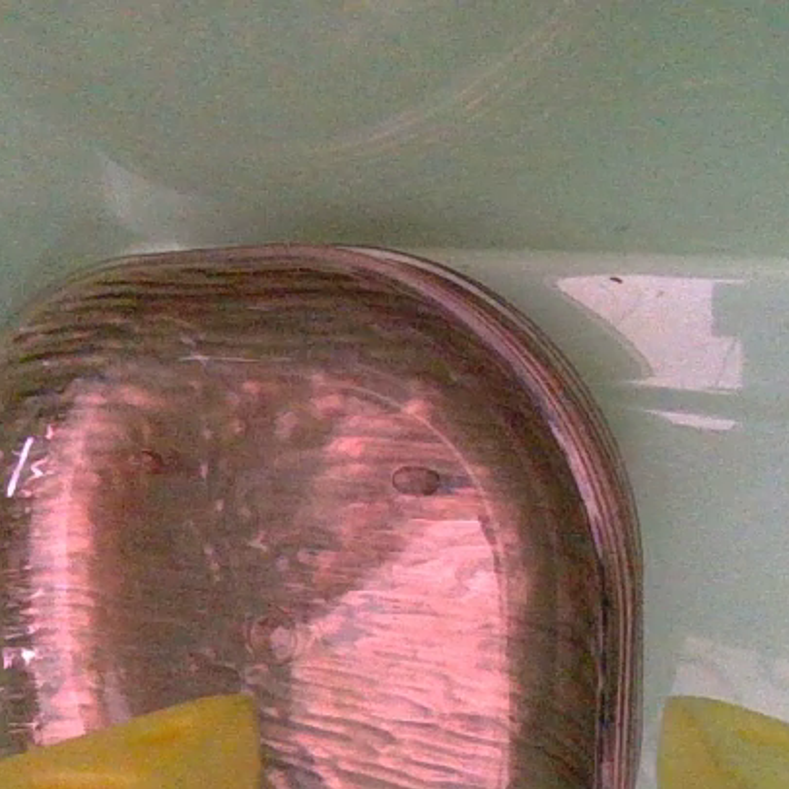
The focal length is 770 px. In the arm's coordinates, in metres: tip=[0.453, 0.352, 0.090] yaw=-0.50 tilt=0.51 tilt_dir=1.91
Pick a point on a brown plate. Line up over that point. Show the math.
Brown plate: pixel (306, 477)
Going straight down, the gripper lands at: (534, 655)
Gap right in the picture ≈ -0.042 m
Gap up in the picture ≈ 0.026 m
Picture right, in the arm's axes = (cos(yaw), sin(yaw)) = (cos(-0.50), sin(-0.50)) = (0.878, -0.479)
Picture up, in the arm's axes = (-sin(yaw), cos(yaw)) = (0.479, 0.878)
Move = gap right * picture right + gap up * picture up = -0.042 * (0.878, -0.479) + 0.026 * (0.479, 0.878) = (-0.024, 0.043) m
Target = tip + move = (0.453, 0.352) + (-0.024, 0.043) = (0.429, 0.395) m
Length of the move = sqrt((-0.024)^2 + 0.043^2) = 0.049 m
Lined up to begin with (within 0.02 m)? 0.049 >= 0.02, so no
